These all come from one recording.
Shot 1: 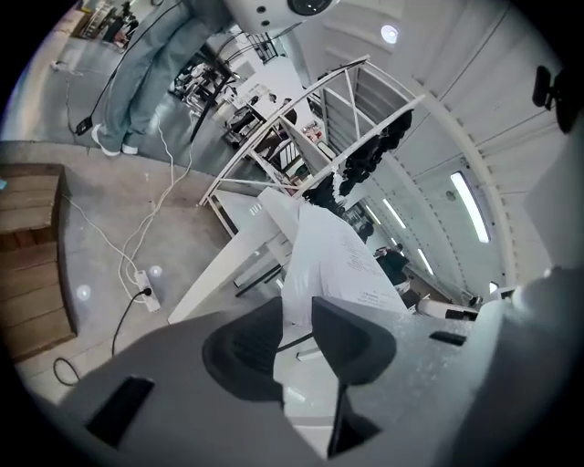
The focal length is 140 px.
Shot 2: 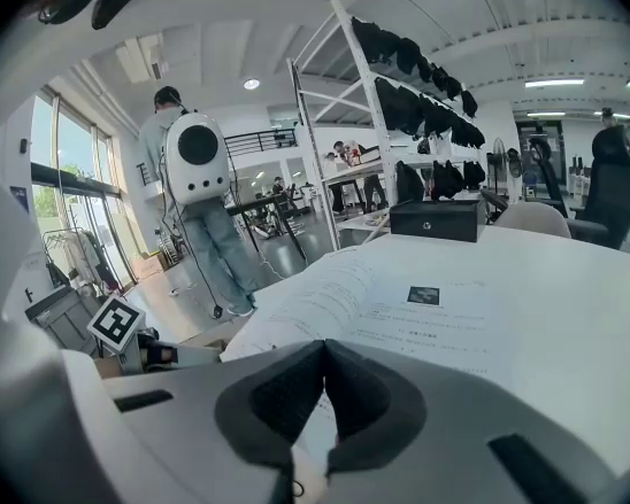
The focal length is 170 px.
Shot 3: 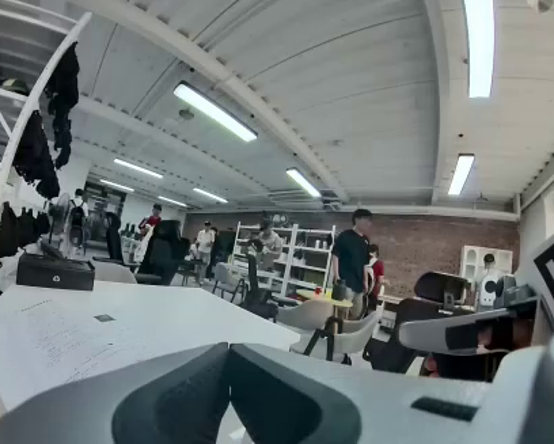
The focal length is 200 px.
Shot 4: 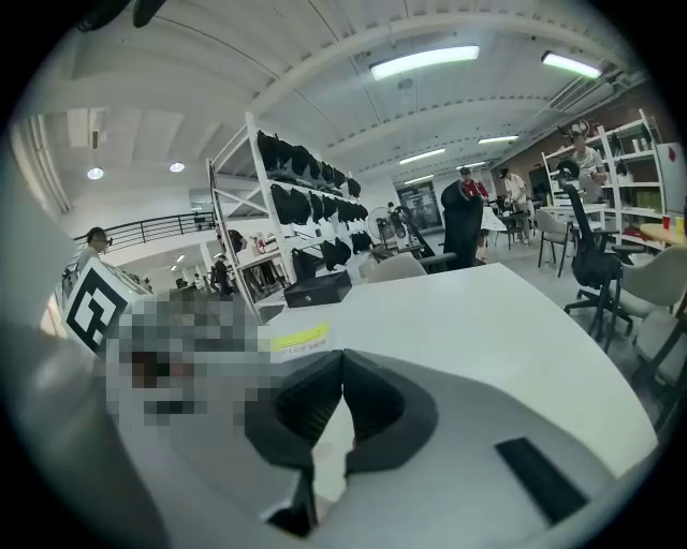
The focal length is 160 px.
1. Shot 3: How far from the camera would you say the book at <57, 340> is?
0.182 m
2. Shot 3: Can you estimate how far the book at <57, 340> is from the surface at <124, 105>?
3.553 m
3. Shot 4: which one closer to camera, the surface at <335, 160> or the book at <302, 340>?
the book at <302, 340>
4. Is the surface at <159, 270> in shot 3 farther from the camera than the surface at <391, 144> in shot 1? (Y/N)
Y
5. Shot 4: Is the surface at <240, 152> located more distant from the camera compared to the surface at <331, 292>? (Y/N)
Y
